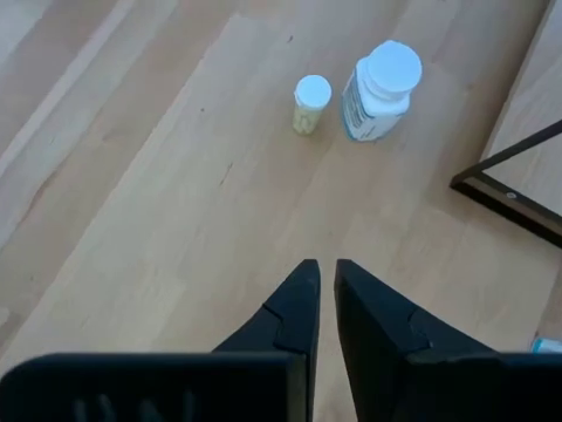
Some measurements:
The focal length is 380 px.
Input: Report x, y, z in inches for the chunky white bottle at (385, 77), relative to the camera, with axes x right, y up, z backward.
Output: (2.7, 3.8, -10.5)
